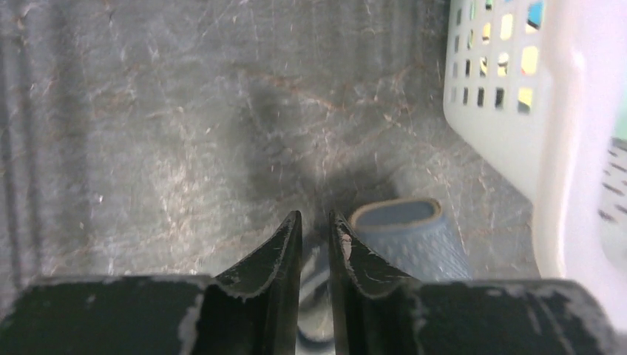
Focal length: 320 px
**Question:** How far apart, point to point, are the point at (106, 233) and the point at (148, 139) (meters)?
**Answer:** ~0.050 meters

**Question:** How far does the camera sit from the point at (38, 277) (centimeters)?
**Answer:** ~14.8 centimeters

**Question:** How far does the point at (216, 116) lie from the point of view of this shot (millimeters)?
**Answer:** ~144 millimeters

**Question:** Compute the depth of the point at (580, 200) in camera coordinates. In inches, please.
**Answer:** ~2.4 inches

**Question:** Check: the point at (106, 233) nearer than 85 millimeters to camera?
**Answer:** no

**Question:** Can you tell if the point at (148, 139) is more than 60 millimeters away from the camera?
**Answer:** yes

